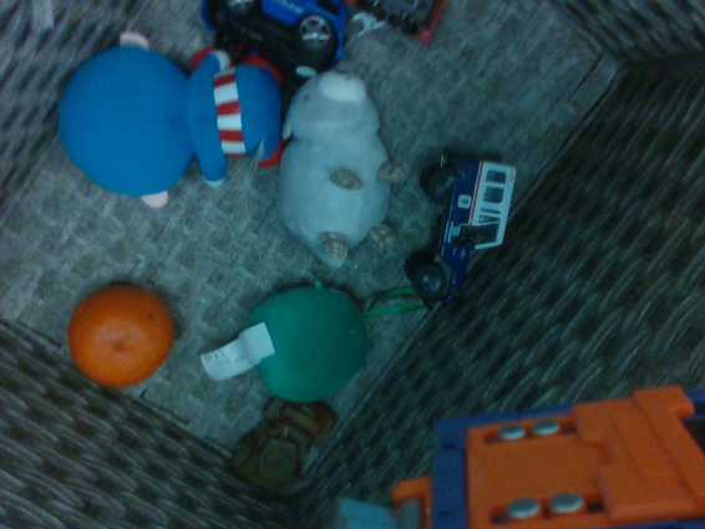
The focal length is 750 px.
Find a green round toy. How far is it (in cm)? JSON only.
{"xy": [314, 323], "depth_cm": 49.1}
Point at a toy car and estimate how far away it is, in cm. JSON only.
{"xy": [430, 274], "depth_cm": 49.3}
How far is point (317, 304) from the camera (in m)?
0.49
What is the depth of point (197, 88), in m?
0.41
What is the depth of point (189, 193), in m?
0.47
